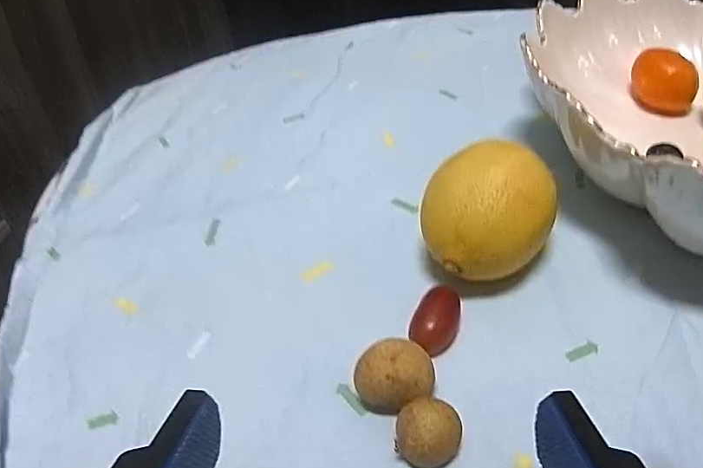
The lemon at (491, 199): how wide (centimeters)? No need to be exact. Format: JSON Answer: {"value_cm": 5}
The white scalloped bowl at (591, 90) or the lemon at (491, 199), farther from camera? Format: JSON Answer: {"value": "white scalloped bowl"}
